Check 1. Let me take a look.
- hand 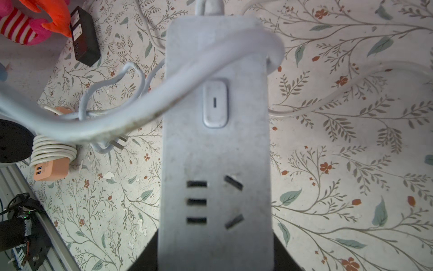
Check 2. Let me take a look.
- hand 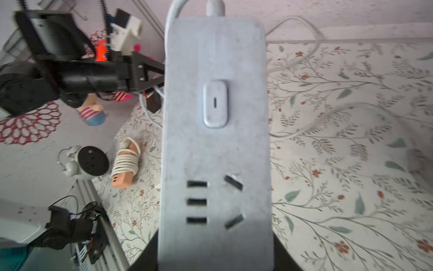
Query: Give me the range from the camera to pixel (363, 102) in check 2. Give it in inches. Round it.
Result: 12 inches
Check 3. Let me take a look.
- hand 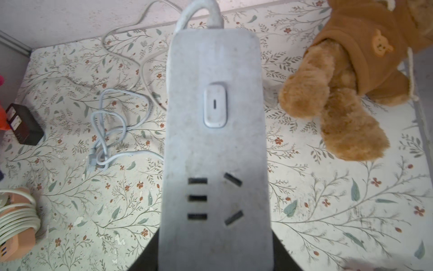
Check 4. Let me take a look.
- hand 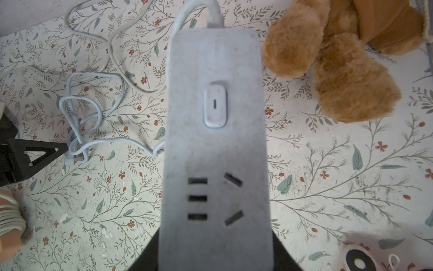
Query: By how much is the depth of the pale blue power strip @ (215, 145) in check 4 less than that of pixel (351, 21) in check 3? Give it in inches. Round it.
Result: 7 inches
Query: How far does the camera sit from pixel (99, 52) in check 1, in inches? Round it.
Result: 16 inches
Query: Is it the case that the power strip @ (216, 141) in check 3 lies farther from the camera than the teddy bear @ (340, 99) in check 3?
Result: No
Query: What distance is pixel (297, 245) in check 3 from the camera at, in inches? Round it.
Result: 10 inches
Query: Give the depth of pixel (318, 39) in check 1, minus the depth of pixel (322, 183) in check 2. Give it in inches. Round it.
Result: -2 inches
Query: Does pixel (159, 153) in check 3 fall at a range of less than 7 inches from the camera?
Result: No
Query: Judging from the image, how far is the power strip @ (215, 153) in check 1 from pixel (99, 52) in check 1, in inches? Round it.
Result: 20 inches
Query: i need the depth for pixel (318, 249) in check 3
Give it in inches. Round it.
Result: 10 inches
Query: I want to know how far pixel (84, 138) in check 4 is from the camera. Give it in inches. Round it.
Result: 15 inches
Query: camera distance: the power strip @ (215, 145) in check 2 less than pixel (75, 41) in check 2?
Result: Yes
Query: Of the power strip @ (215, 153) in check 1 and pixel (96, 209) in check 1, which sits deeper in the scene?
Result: Pixel (96, 209) in check 1
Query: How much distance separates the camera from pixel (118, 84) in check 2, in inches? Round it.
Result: 11 inches
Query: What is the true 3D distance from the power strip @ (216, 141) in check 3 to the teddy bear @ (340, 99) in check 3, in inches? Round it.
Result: 10 inches
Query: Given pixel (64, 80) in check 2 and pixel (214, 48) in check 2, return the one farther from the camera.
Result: Pixel (64, 80) in check 2
